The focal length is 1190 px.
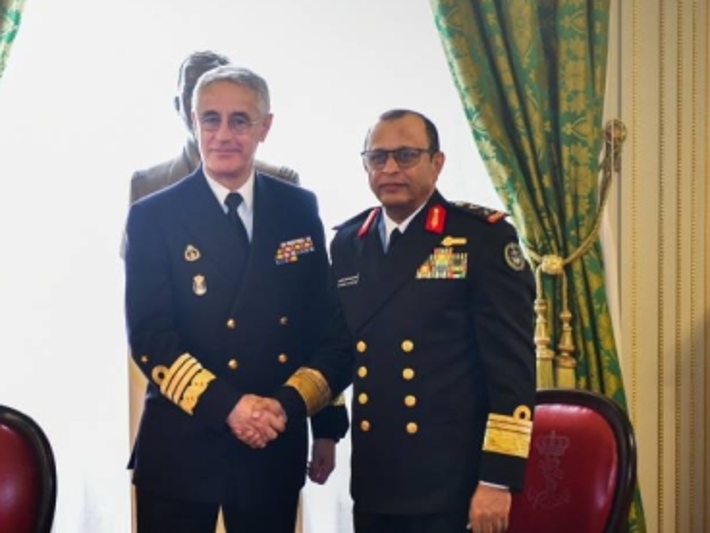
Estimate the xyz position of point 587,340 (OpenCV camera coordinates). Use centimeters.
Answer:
(70, 23, 365)

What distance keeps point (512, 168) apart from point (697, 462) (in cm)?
110

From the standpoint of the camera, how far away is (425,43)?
3.78 m

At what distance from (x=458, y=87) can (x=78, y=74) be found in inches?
46.4

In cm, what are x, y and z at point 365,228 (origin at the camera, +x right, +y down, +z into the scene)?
(2, -7, 233)

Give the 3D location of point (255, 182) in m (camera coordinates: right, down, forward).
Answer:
(-0.21, -0.18, 2.55)

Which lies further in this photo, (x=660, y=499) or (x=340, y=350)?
(x=660, y=499)

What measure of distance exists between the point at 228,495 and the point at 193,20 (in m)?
1.78

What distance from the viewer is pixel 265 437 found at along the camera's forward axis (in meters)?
2.29

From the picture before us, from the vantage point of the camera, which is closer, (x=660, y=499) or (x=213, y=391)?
(x=213, y=391)

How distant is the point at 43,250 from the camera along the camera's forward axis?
3.70m

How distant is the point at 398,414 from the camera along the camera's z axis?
2.24 m

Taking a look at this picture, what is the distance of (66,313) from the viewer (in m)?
3.70

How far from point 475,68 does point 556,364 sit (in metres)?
0.93

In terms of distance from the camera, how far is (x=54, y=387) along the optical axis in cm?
371

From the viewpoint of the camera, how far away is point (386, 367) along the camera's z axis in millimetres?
2254

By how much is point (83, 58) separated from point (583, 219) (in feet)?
5.31

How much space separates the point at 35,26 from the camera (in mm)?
3725

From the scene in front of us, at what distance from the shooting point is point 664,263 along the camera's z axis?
378 cm

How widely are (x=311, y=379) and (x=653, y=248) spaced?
1.75 meters

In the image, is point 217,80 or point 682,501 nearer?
point 217,80
